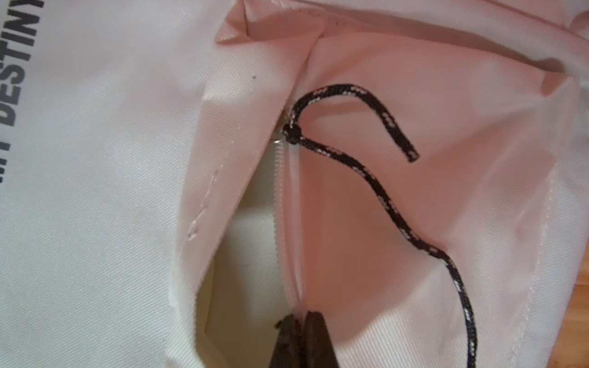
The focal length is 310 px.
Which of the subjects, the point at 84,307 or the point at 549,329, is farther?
the point at 549,329

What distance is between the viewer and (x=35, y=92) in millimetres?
158

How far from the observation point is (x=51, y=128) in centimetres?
15.9

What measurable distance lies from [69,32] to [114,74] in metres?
0.032

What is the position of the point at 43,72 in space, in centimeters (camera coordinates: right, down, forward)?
(-12.9, -5.5, 15.7)

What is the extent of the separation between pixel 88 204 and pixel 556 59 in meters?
0.262

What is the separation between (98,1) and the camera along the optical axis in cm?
15.4

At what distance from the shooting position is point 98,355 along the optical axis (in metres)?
0.159

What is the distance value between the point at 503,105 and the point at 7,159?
26.1 centimetres

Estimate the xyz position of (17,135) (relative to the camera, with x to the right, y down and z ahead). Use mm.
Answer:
(-142, -24, 159)

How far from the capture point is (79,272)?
6.29 inches

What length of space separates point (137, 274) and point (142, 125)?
0.069m

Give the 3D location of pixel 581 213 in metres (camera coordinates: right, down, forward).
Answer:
(0.169, 0.016, 0.178)

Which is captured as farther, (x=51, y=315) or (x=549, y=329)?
(x=549, y=329)

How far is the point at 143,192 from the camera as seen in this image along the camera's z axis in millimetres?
157

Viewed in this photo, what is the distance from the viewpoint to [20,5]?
0.510 feet

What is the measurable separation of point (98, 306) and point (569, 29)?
0.290 m

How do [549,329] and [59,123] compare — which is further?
[549,329]

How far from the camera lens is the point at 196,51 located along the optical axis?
15.3 cm

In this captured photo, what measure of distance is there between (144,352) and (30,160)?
107 mm

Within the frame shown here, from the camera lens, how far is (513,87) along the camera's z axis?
16.0 cm
